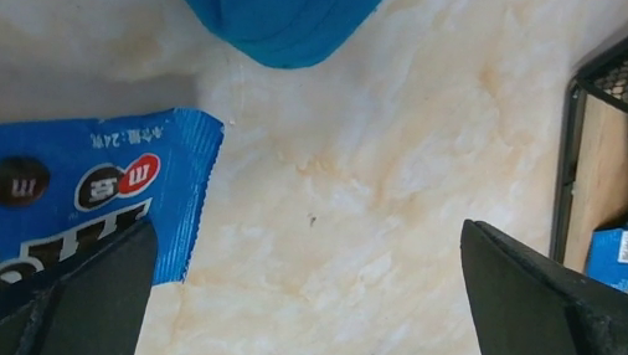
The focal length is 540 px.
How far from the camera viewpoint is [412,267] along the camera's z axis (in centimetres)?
24.9

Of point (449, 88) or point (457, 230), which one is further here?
point (457, 230)

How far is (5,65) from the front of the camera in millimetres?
114

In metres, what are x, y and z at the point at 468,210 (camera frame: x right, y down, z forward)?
(0.070, 0.015, 0.244)

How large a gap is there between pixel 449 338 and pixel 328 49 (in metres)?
0.237

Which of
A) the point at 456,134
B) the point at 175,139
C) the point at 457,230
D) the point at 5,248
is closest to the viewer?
the point at 5,248

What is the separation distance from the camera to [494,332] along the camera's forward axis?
0.407ft

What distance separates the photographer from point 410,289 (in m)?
0.261

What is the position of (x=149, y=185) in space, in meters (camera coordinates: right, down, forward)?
(-0.042, 0.002, 0.135)

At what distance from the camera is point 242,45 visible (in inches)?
4.87

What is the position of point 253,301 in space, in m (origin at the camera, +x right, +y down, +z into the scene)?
(-0.023, 0.047, 0.205)

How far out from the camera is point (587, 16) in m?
0.205

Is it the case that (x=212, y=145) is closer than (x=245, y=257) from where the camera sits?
Yes

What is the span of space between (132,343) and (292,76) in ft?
0.270

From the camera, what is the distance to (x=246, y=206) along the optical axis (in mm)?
174

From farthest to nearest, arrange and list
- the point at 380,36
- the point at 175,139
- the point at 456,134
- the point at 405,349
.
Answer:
the point at 405,349
the point at 456,134
the point at 380,36
the point at 175,139

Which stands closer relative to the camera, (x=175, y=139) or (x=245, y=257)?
(x=175, y=139)

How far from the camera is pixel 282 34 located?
121mm

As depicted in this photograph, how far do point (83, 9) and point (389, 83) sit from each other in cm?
9.5

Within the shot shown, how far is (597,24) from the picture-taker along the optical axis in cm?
21.1

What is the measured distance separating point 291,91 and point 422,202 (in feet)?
0.298

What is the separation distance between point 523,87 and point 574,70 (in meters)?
0.028

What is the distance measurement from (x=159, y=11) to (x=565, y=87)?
0.175m
